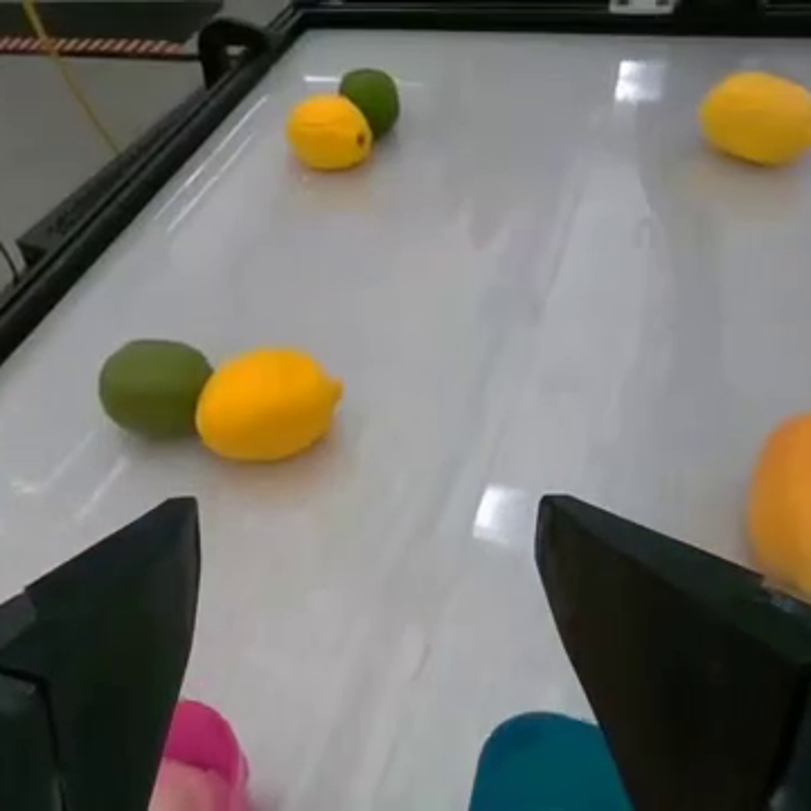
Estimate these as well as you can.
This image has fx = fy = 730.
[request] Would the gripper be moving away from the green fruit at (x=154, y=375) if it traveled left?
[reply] No.
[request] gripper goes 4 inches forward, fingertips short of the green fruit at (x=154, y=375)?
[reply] Yes.
